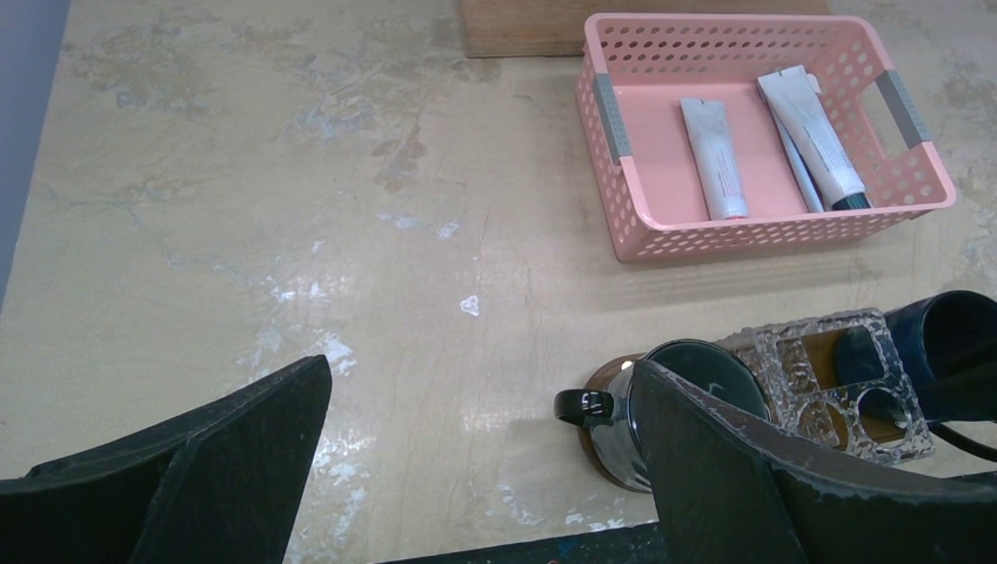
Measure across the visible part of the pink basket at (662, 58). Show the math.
Real size ≈ 29.7 cm
Edge pixels: (587, 140), (915, 109)
Apparent size = √((915 - 587)² + (140 - 109)²) = 329 px
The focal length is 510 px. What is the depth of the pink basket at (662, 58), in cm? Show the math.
Distance from the camera = focal length × real size / apparent size = 510 × 29.7 / 329 = 46.0 cm
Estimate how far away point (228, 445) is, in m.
0.09
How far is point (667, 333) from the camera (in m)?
0.43
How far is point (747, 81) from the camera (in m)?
0.54
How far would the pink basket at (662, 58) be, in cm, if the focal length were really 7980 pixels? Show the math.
Distance from the camera = focal length × real size / apparent size = 7980 × 29.7 / 329 = 720.4 cm
